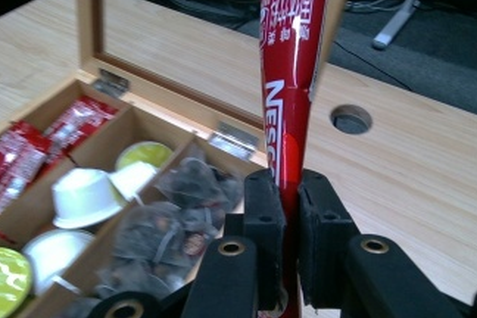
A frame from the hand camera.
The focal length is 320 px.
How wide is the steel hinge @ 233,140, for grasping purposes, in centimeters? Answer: 1.9
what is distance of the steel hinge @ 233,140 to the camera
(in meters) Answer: 0.255
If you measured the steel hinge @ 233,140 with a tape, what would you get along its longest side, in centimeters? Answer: 3.5
